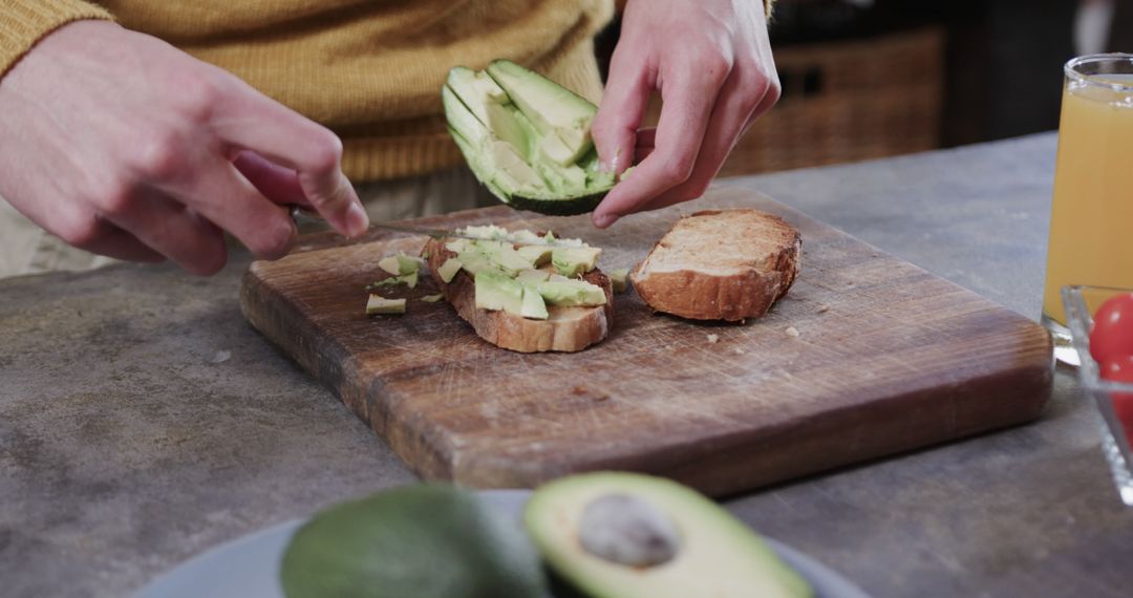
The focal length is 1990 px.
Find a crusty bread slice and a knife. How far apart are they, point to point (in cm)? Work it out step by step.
Crusty bread slice: at (521, 327), depth ≈ 102.9 cm
Knife: at (417, 230), depth ≈ 109.4 cm
Offset in the image plane ≈ 7.9 cm
Depth offset = 109.4 - 102.9 = 6.5 cm
Straight-line distance = √(offset in the image plane² + depth offset²) = √(7.9² + 6.5²) = 10.2 cm
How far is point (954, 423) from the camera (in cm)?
97.7
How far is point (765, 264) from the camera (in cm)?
107.7
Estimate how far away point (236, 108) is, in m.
0.941
